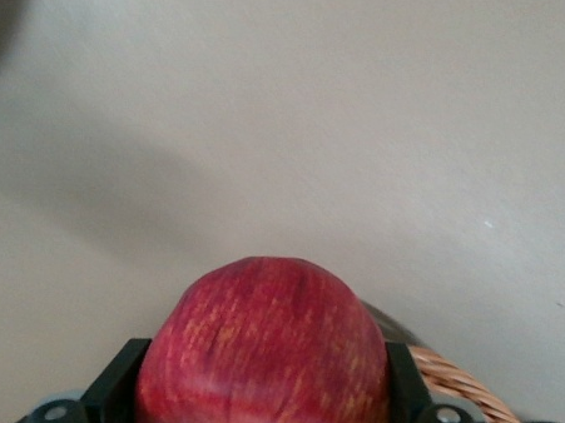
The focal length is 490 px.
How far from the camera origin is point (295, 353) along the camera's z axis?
0.12 m

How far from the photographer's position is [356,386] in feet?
0.40

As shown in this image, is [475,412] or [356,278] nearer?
[475,412]

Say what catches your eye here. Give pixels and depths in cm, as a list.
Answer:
- apple (264, 371): 11.5 cm

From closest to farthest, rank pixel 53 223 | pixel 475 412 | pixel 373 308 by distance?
pixel 475 412 → pixel 53 223 → pixel 373 308

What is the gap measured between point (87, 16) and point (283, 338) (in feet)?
0.85

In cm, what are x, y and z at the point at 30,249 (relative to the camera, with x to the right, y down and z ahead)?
(-16.2, 2.4, 31.8)

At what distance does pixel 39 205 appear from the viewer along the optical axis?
0.31m

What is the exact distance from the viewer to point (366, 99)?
310 millimetres

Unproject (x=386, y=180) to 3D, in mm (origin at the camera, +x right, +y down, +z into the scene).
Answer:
(69, -21, 321)

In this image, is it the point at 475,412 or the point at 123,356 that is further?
the point at 475,412

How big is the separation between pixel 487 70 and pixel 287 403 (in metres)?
0.28

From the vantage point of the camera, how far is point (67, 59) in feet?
0.97

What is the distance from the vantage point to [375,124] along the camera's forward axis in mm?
314

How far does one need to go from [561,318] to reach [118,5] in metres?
0.37

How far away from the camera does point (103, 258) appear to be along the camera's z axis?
32.1 centimetres

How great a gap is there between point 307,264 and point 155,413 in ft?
0.19

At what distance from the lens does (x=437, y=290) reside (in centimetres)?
33.6
